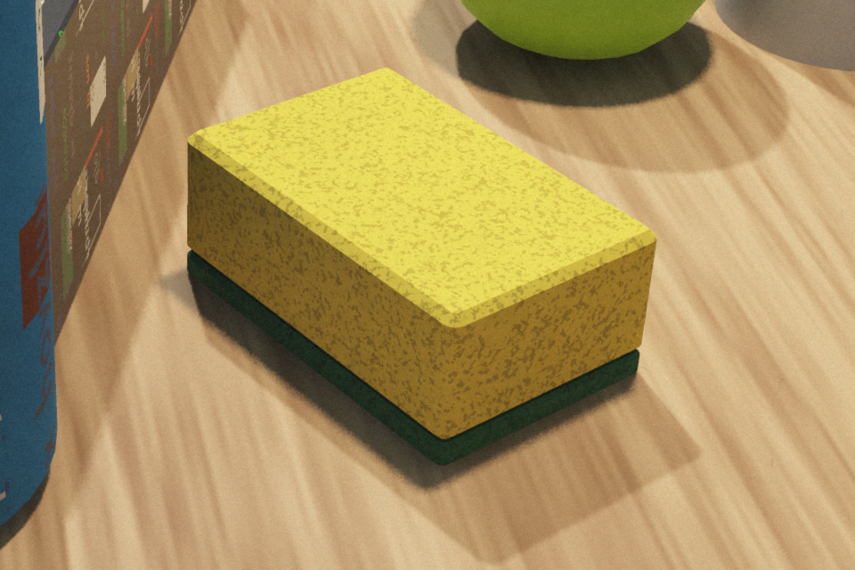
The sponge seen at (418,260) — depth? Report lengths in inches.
Around 17.0 inches.

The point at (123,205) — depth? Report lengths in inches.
Around 20.1 inches.

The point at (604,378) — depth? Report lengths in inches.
Around 18.0 inches.

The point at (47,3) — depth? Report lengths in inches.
Around 17.5 inches.

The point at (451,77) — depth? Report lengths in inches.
Around 22.7 inches.

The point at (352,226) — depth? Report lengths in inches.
Around 17.3 inches.

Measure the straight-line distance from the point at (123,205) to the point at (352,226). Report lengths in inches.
Around 3.6 inches.

